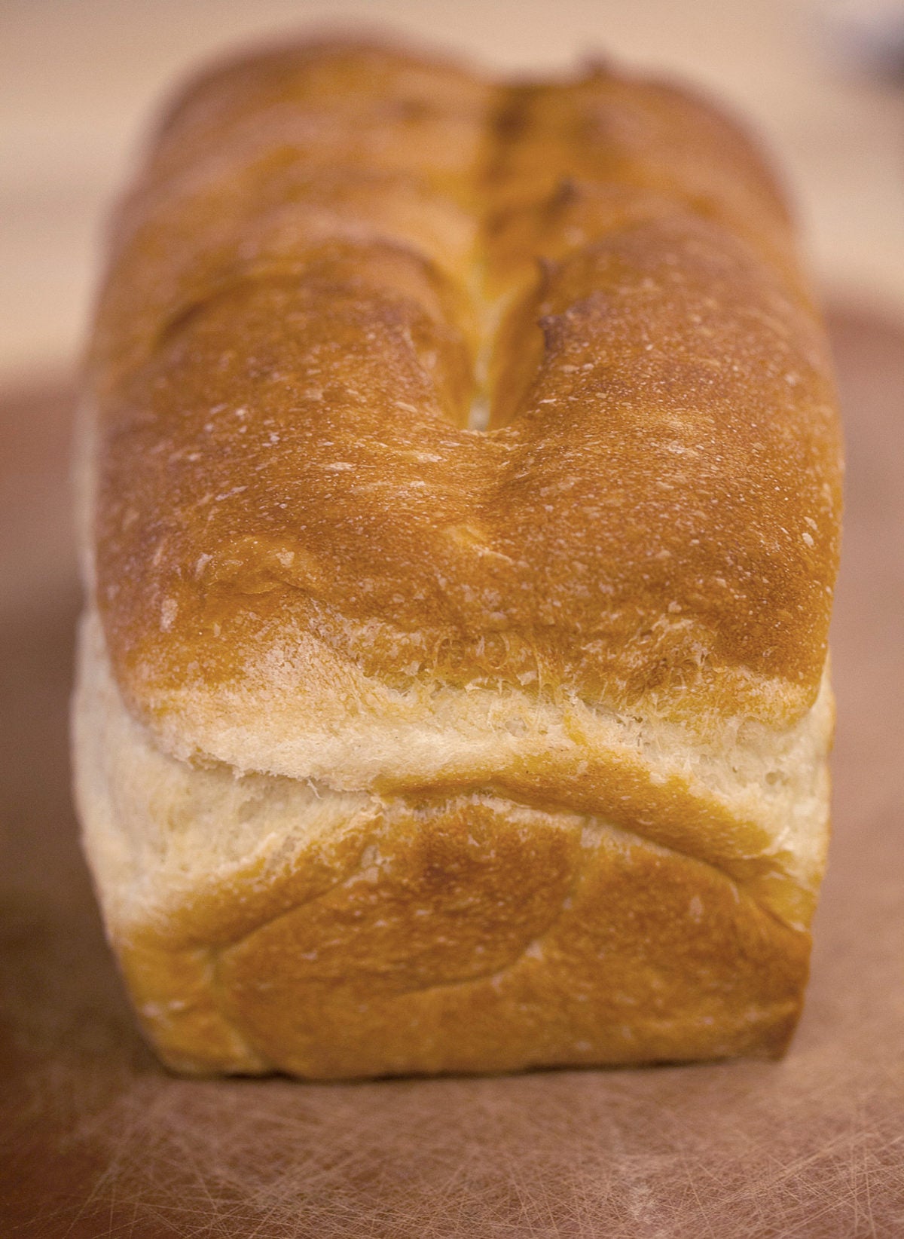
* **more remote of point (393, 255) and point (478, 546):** point (393, 255)
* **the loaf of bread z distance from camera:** 0.327 m
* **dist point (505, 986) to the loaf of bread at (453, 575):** 0.071 m
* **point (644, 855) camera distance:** 0.341 m
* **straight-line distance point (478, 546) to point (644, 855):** 0.056 m
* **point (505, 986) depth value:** 0.352 m
